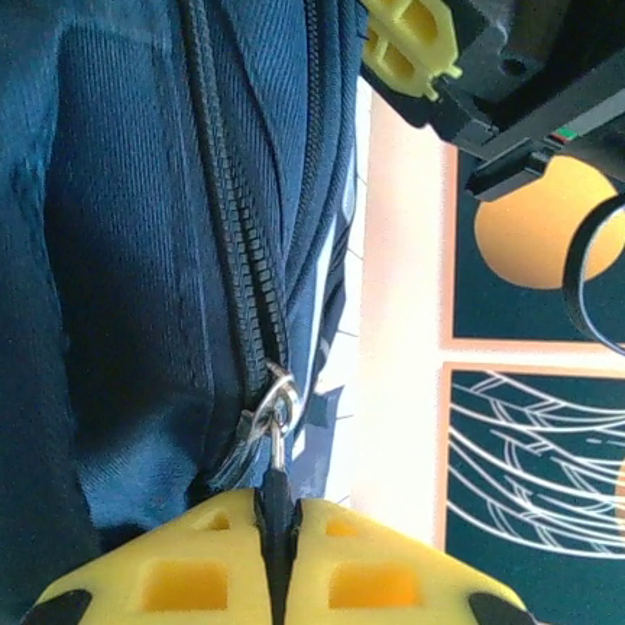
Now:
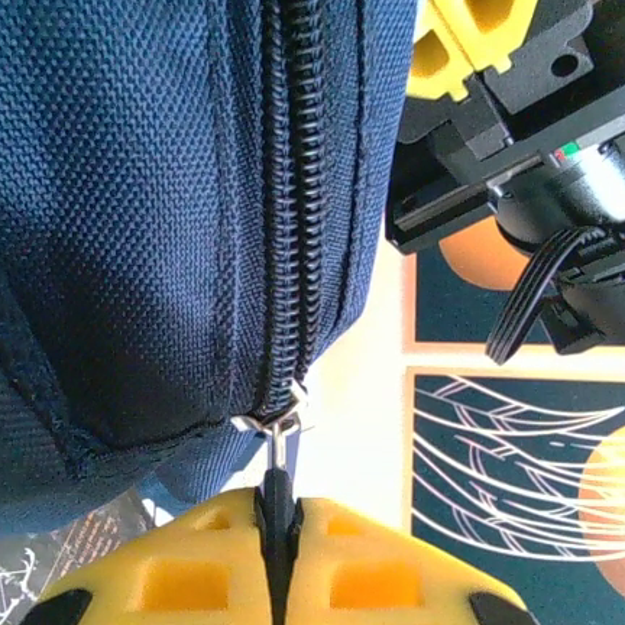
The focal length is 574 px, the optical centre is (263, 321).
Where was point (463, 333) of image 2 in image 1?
[500, 330]
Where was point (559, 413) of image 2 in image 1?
[596, 410]
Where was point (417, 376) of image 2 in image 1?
[454, 372]
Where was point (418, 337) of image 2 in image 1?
[456, 334]
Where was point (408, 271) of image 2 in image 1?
[447, 269]
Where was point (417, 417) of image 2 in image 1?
[453, 412]
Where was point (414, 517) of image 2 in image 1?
[449, 509]
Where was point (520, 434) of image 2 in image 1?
[556, 430]
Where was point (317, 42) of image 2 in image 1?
moved
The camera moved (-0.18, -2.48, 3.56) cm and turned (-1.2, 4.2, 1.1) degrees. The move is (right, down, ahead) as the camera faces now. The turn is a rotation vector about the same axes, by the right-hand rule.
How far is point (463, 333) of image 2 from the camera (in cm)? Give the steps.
Match in image 1: (500, 330)
Lens distortion: small
Corrected for the turn = (500, 330) rotated by (1.2, -4.2, -1.1) degrees = (452, 314)
Disparity in y = 314 − 333 = -19 px
Pixels from centre = 314 − 321 = -7 px
Depth = (focal length × move down − pixels from centre × move ahead) ÷ disparity = (574 × (-2.48) − (-7) × 3.56) ÷ (-19) = (-1423.52 − (-24.92)) ÷ (-19) = -1398.6 ÷ (-19) = 73.6 cm
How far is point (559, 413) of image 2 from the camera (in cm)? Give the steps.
Match in image 1: (596, 410)
Lens distortion: small
Corrected for the turn = (596, 410) rotated by (1.2, -4.2, -1.1) degrees = (543, 389)
Disparity in y = 389 − 413 = -24 px
Pixels from centre = 389 − 321 = 68 px
Depth = (focal length × move down − pixels from centre × move ahead) ÷ disparity = (574 × (-2.48) − 68 × 3.56) ÷ (-24) = (-1423.52 − 242.08) ÷ (-24) = -1665.6 ÷ (-24) = 69.4 cm
